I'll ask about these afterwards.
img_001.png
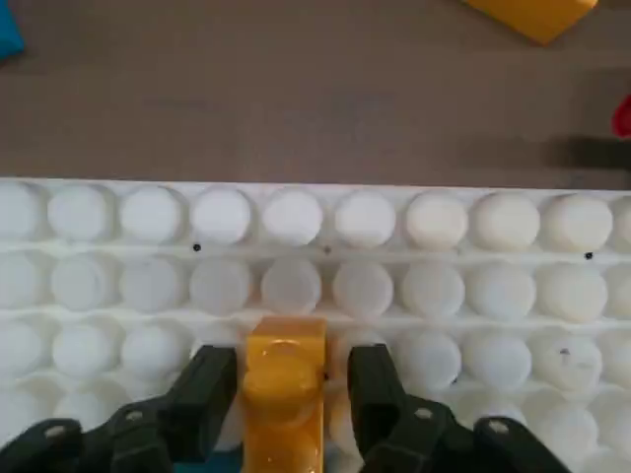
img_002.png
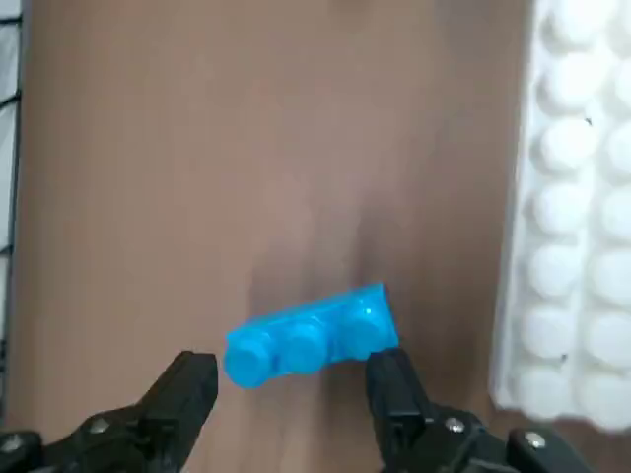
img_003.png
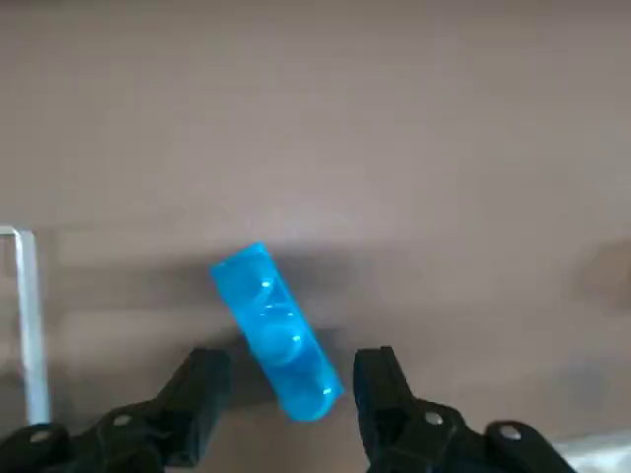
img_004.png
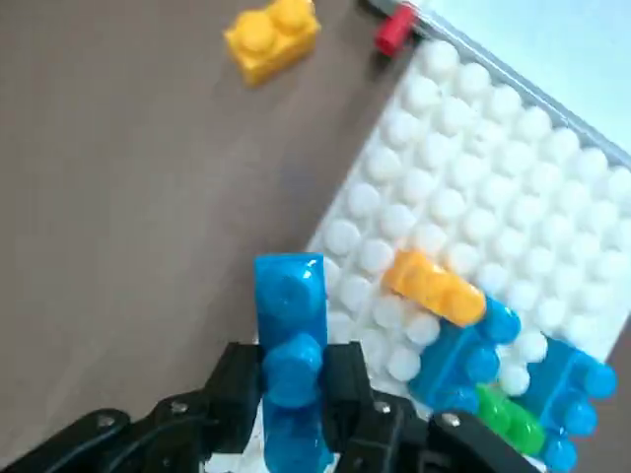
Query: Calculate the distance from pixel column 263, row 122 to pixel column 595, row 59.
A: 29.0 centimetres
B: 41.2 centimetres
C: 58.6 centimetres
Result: A
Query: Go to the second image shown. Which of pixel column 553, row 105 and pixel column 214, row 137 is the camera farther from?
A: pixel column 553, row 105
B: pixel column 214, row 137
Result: B
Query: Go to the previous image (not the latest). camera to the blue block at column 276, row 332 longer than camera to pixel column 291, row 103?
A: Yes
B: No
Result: B
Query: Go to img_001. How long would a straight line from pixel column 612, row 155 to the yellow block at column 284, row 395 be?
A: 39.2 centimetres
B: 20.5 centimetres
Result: B
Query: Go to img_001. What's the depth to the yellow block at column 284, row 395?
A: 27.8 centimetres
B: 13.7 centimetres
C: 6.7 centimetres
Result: B
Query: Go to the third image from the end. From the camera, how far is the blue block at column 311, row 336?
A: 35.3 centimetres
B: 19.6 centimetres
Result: B
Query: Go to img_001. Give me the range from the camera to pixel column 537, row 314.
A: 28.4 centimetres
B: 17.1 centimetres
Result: B
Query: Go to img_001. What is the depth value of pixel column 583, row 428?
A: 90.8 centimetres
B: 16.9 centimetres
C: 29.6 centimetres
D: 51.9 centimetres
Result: B
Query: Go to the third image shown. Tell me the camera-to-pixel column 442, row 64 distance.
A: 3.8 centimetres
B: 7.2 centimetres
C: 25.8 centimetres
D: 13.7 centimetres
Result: C
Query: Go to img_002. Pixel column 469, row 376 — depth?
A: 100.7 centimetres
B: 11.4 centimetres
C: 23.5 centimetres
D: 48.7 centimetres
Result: C
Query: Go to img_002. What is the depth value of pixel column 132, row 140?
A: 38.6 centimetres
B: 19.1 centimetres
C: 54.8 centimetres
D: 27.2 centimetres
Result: D
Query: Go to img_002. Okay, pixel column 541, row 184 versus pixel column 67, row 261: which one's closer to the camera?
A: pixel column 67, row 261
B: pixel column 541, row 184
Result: B
